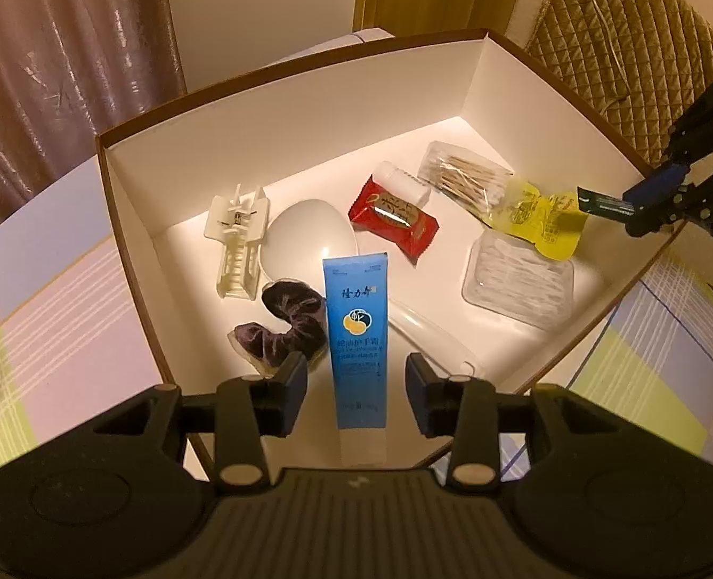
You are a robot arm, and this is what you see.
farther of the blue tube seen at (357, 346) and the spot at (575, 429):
blue tube seen at (357, 346)
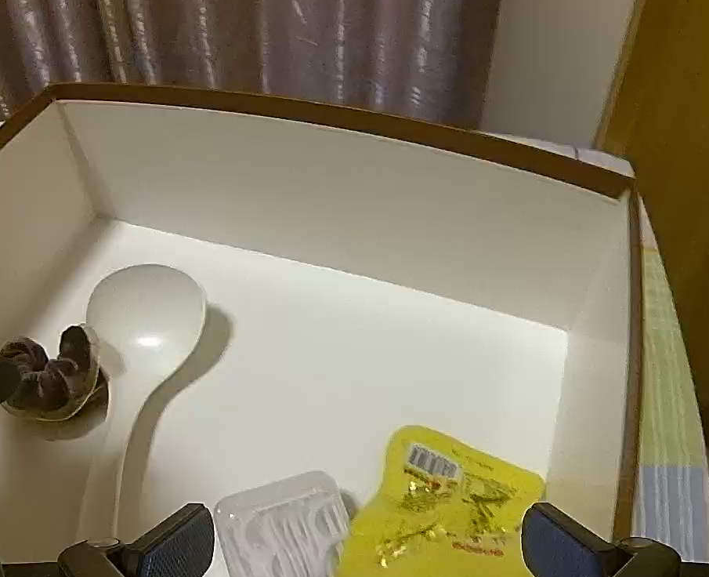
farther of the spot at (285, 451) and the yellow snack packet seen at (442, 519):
spot at (285, 451)
